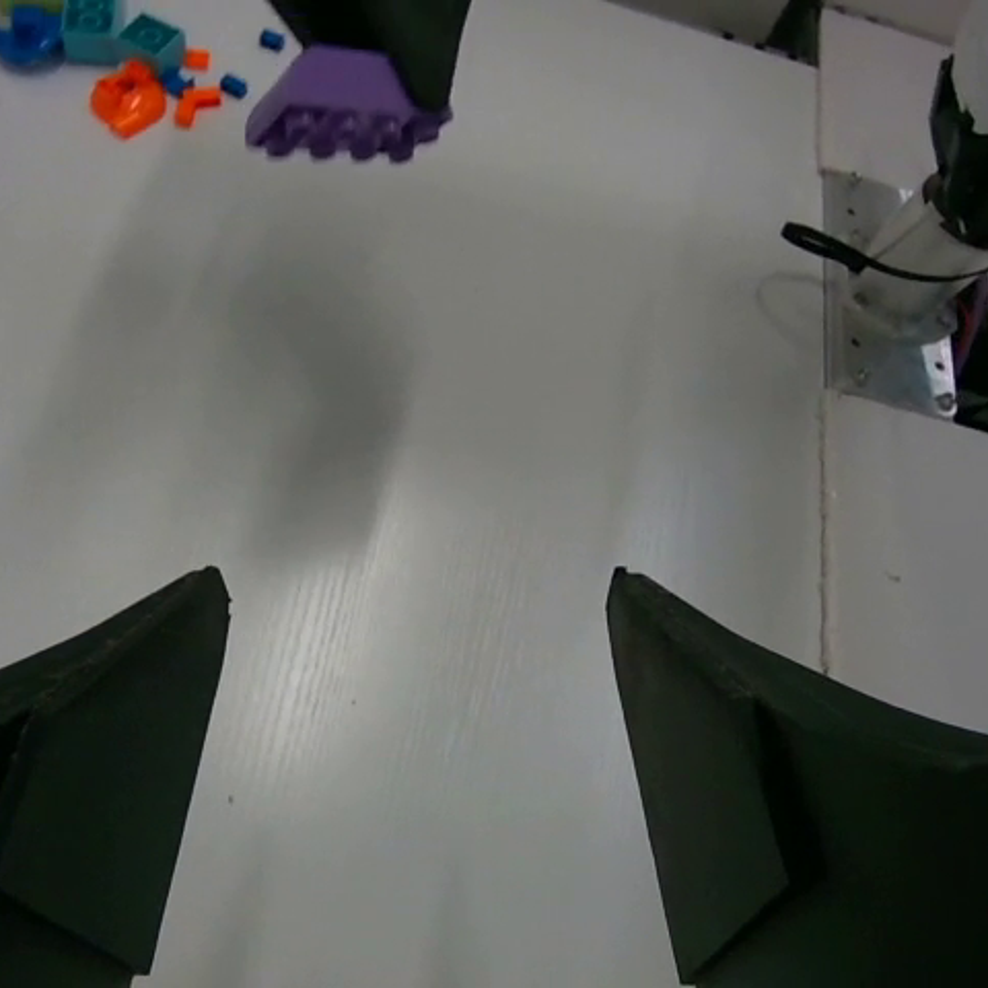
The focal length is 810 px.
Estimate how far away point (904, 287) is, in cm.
51.3
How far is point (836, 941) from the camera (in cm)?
6.9
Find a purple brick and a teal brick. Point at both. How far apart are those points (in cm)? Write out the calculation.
Purple brick: pixel (340, 97), depth ≈ 25.3 cm
Teal brick: pixel (87, 31), depth ≈ 51.5 cm
Gap in the image plane ≈ 26.4 cm
Depth gap = 51.5 − 25.3 = 26.2 cm
Total distance = √(gap in the image plane² + depth gap²) = √(26.4² + 26.2²) = 37.2 cm
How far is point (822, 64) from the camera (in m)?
0.657
